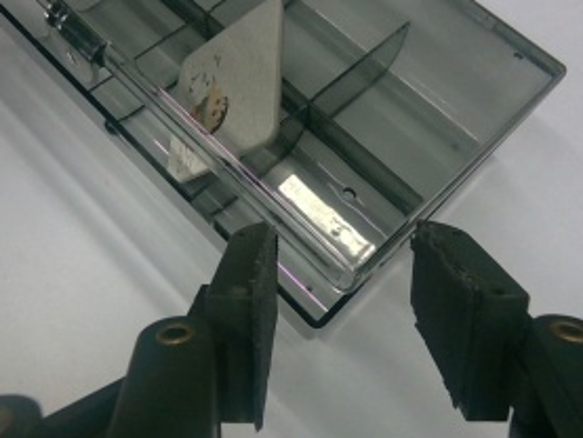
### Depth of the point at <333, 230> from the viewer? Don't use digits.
Eighteen centimetres.

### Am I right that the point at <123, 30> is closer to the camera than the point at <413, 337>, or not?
No.

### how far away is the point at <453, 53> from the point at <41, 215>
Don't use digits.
Eighteen centimetres.

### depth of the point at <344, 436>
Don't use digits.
Fifteen centimetres.

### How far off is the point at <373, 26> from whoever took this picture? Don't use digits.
Twenty-two centimetres.

